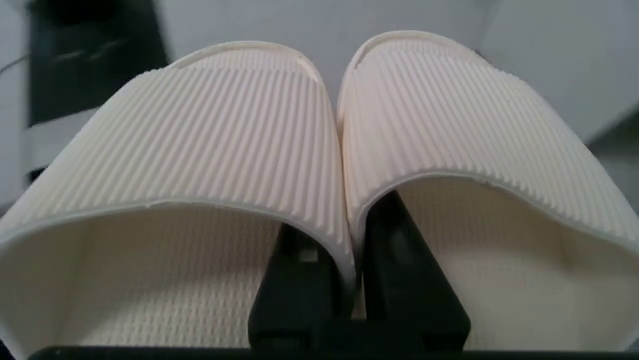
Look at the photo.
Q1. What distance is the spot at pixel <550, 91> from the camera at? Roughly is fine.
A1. about 44cm

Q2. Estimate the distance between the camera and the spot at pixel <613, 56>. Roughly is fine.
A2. about 36cm

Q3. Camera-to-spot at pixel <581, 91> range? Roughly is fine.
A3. about 40cm

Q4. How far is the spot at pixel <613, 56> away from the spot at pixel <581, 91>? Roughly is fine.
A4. about 5cm

